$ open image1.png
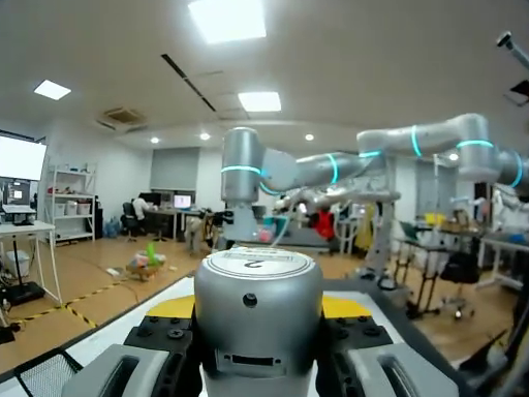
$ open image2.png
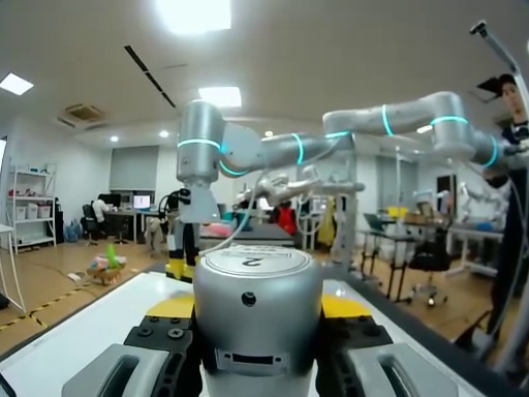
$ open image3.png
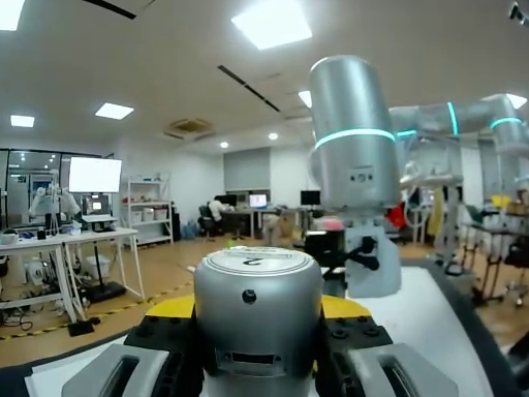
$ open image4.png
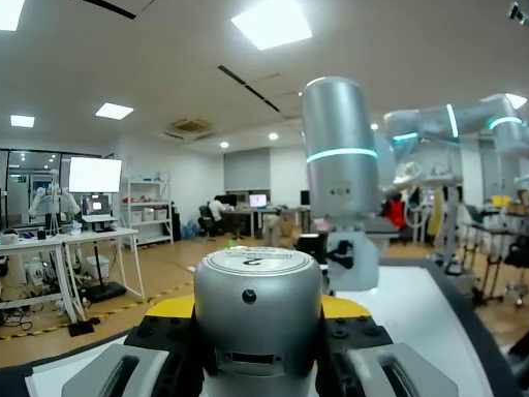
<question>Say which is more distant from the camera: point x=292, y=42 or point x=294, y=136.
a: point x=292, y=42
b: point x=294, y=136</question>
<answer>b</answer>
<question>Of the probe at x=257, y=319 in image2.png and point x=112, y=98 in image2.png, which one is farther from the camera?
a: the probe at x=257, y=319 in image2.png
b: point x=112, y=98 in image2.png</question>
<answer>b</answer>
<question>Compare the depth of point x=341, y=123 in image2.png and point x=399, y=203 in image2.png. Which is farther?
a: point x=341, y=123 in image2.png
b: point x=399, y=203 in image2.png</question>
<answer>b</answer>
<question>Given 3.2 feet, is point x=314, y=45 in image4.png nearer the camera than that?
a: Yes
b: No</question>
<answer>b</answer>
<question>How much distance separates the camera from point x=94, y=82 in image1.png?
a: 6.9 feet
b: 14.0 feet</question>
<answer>a</answer>
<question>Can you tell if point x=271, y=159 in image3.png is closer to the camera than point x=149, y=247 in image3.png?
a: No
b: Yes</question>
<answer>a</answer>
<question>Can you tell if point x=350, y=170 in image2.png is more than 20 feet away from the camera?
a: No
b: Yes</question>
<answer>a</answer>
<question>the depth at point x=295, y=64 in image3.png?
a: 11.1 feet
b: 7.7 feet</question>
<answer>b</answer>
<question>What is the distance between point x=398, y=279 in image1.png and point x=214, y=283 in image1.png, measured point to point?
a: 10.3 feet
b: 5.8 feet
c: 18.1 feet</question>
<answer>a</answer>
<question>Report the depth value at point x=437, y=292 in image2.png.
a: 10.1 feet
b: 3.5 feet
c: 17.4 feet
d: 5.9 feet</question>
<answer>d</answer>
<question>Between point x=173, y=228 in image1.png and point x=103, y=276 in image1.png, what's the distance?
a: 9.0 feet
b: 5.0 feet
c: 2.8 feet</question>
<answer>a</answer>
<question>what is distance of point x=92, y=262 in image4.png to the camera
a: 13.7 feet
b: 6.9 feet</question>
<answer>b</answer>
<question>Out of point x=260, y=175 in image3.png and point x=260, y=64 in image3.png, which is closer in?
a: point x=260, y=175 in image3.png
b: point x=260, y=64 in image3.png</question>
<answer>b</answer>
